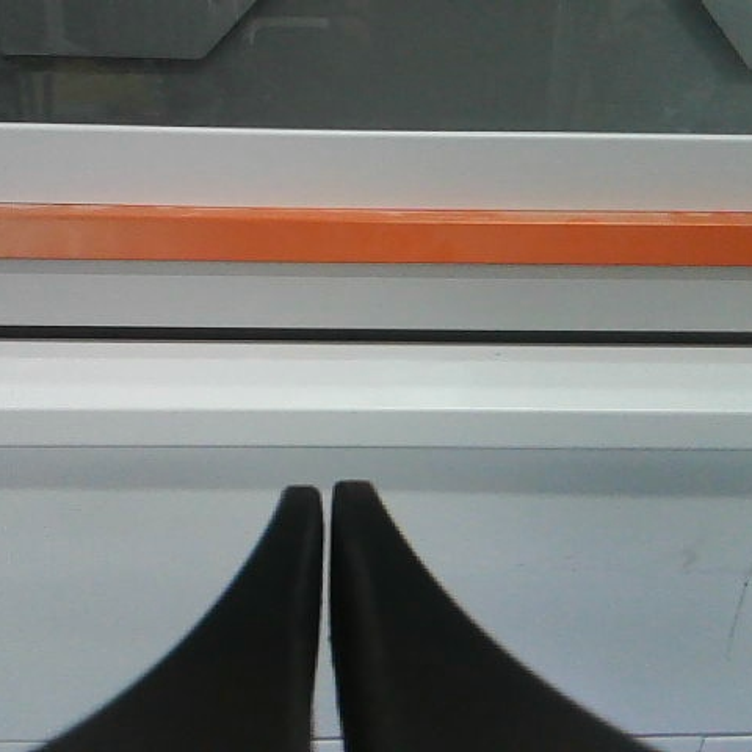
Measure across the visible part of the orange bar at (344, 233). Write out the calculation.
True size ~ 2.5 cm
Endpoints: (344, 208), (344, 261)
Apparent size = 261 - 208 = 53 px
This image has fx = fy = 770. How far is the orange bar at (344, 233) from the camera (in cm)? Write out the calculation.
Depth = focal length * true size / apparent size = 770 * 2.5 / 53 = 36.3 cm
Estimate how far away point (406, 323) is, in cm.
39.7
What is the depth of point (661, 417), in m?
0.350
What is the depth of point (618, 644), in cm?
40.4
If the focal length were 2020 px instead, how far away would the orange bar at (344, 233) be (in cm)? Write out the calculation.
Depth = focal length * true size / apparent size = 2020 * 2.5 / 53 = 95.3 cm
